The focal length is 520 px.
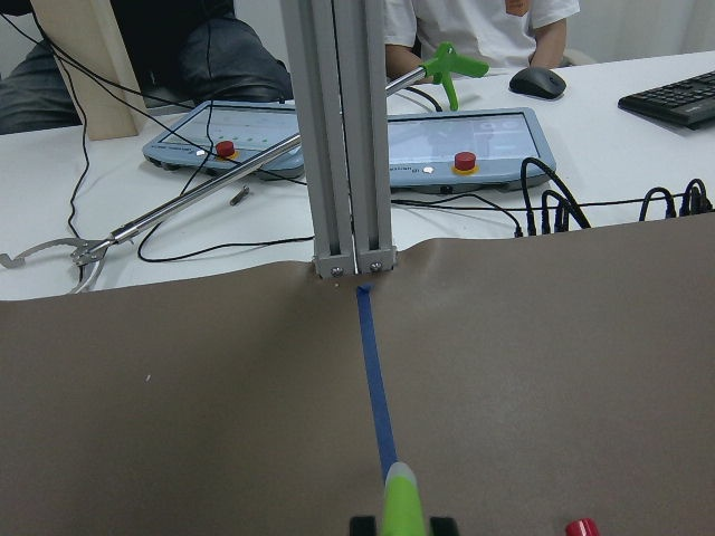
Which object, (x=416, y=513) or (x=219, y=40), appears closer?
(x=416, y=513)

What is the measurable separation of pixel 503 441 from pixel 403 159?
1.708 ft

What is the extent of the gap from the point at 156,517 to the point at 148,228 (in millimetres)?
474

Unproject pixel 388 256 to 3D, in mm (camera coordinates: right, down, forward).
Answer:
(25, -8, 427)

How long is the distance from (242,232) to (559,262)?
0.421 m

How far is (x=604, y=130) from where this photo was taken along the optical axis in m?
0.847

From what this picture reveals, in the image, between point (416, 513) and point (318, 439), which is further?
point (318, 439)

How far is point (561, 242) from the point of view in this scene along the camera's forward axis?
457mm

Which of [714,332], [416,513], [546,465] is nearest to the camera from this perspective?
[416,513]

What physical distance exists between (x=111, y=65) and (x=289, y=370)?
79.6cm

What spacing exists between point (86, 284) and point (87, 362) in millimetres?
270

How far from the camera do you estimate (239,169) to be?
734 mm

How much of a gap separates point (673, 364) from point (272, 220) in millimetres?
513

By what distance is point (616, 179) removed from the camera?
0.729m

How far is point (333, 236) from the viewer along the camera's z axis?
1.356ft

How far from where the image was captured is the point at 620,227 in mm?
467

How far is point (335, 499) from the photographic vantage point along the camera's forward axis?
11.46 inches

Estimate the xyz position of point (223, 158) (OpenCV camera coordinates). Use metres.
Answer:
(-0.209, -0.169, 0.805)

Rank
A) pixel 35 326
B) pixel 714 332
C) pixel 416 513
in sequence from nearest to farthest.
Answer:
pixel 416 513, pixel 714 332, pixel 35 326

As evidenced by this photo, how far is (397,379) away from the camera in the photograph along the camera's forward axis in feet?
1.160

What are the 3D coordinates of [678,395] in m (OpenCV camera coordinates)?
(0.205, 0.083, 0.328)

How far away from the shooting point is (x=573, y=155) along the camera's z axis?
0.789 meters

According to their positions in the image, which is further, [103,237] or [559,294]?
[103,237]
